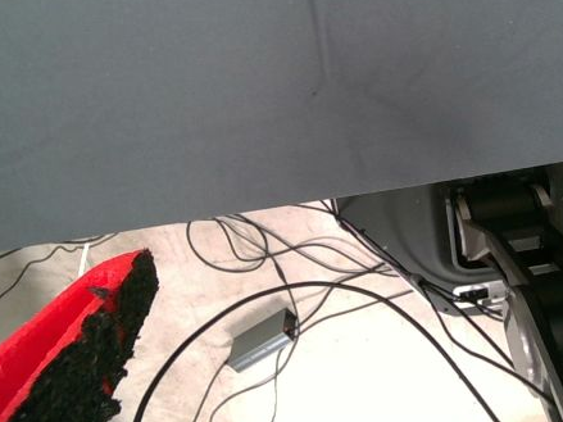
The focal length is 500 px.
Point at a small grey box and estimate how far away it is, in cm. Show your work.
Location: (273, 334)
Endpoints: (253, 325), (269, 353)
Apparent span = √((269 - 253)² + (353 - 325)²) = 32 px
True span ≈ 10.5 cm
Distance = focal length × true span / apparent span = 500 × 10.5 / 32 = 164.1 cm
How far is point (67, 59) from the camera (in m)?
0.264
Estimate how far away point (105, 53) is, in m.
0.264
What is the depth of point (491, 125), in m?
0.291
